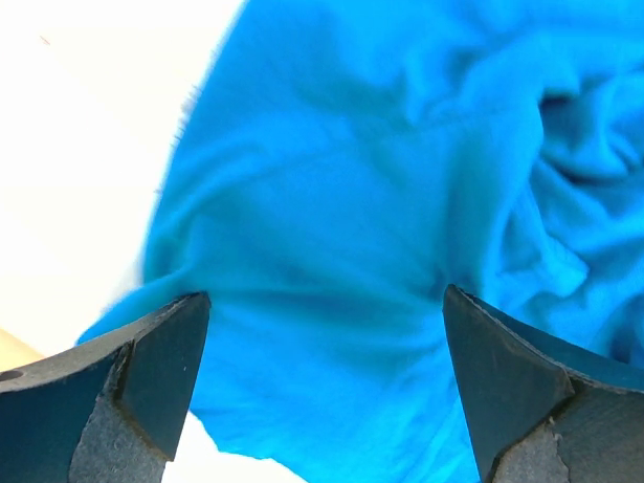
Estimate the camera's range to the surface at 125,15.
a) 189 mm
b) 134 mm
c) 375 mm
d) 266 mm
b
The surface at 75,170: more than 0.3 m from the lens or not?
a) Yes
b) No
b
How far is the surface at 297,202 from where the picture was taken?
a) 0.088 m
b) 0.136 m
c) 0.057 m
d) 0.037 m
b
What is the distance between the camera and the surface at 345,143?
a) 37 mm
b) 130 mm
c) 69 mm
b
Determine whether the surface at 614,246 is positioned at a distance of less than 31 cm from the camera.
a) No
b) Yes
b
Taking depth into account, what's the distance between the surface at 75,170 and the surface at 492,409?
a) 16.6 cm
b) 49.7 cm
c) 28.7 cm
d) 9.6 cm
a
